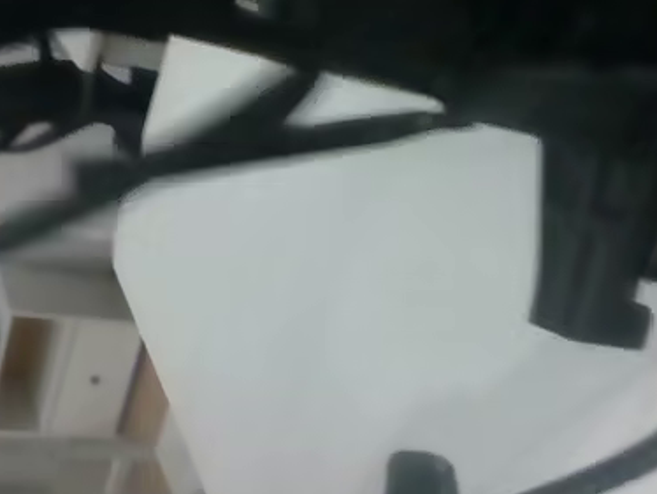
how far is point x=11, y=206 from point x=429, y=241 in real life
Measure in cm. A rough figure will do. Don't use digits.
two hundred seventy-seven centimetres
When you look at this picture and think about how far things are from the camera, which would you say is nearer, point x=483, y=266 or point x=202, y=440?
point x=483, y=266
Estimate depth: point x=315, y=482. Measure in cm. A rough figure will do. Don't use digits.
fifty-four centimetres
